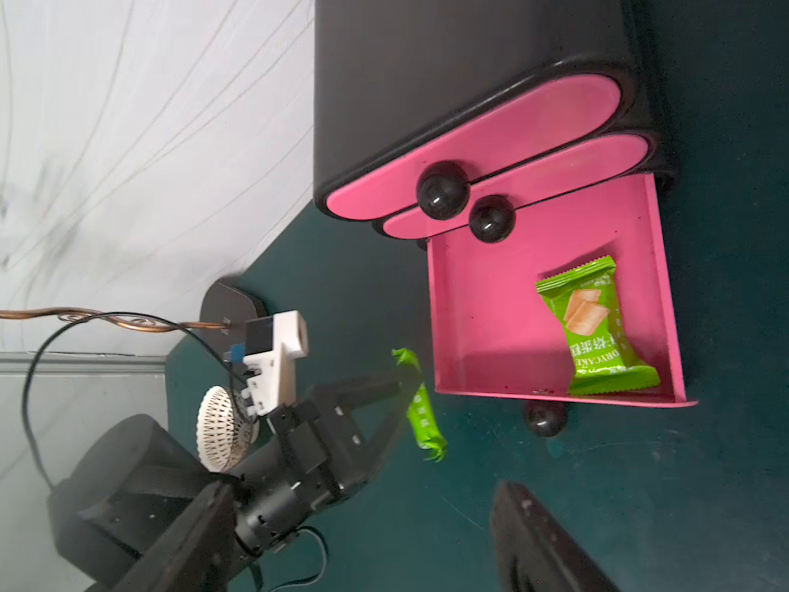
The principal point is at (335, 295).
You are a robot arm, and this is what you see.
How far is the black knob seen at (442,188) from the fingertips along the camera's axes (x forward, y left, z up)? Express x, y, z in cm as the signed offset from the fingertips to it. (12.9, -5.1, 10.3)
